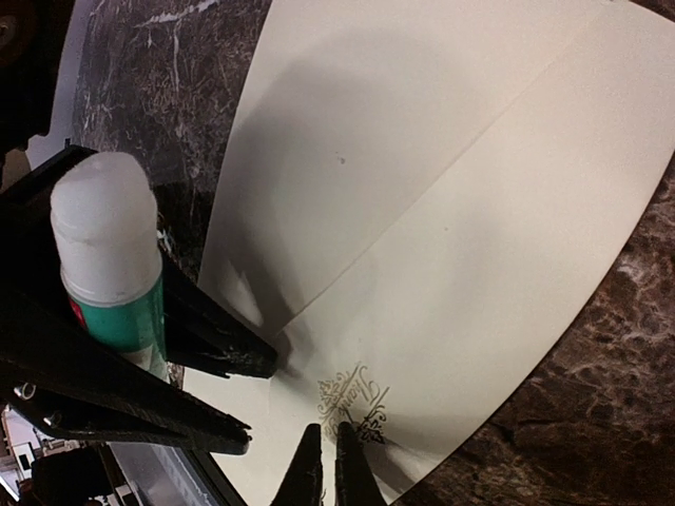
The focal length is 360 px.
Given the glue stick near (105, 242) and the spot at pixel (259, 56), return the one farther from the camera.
It would be the spot at pixel (259, 56).
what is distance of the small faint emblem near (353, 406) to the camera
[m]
It's 0.090 meters away.
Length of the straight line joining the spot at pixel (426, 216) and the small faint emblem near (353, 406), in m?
The distance is about 0.053 meters.
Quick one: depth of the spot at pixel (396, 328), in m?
It's 0.078 meters away.
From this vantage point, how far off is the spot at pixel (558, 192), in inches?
Around 2.1 inches.
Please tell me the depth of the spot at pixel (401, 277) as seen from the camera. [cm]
About 7.6 centimeters.
